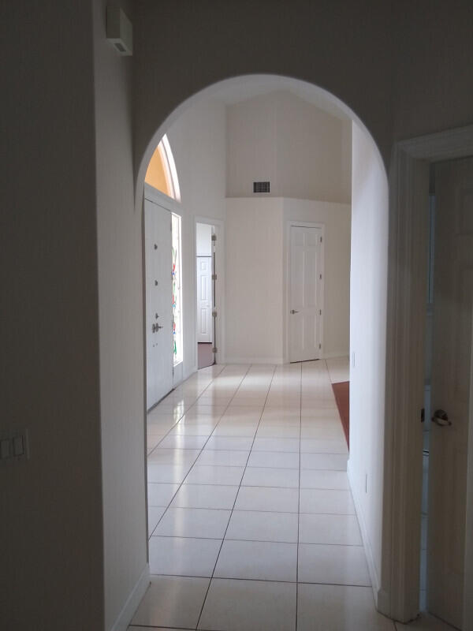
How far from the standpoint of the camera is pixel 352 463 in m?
4.26

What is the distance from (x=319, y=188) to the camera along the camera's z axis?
411 inches

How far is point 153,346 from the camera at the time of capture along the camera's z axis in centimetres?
670

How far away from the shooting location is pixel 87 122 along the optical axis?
2189 mm

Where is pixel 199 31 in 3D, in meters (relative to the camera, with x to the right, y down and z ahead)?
(-0.18, -1.35, 2.70)

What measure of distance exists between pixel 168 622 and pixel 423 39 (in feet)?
9.36

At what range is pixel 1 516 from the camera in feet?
7.37

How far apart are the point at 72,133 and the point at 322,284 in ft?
27.8

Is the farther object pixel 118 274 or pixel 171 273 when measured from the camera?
pixel 171 273

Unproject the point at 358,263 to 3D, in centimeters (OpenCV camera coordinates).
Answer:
(85, -36, 397)

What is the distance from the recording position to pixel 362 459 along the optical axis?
3.67 metres

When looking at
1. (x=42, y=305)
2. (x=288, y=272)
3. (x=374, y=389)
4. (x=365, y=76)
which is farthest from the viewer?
(x=288, y=272)

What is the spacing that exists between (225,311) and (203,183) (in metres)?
2.25

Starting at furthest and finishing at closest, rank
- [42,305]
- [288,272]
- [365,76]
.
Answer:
[288,272], [365,76], [42,305]

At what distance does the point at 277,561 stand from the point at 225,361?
684cm

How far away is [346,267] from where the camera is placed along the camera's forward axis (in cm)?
1063

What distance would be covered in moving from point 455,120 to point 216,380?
21.2 ft

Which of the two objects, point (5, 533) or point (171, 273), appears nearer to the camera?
point (5, 533)

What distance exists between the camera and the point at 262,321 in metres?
9.85

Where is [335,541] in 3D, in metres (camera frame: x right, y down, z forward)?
(0.59, 1.35, 3.42)

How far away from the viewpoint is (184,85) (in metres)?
2.72

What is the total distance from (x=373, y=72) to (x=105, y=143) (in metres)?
1.28

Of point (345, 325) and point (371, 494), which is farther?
point (345, 325)
